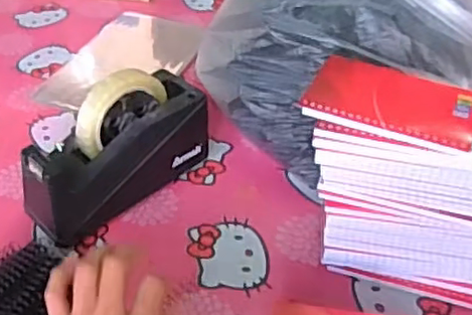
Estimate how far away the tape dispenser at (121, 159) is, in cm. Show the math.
Edge pixels: (26, 213), (205, 95)
Real size ≈ 22.4 cm
Size in pixels = √((205 − 26)² + (213 − 95)²) = 214 px
Focal length ≈ 640 px
Depth = focal length × real size ÷ size in pixels = 640 × 22.4 ÷ 214 = 67.0 cm
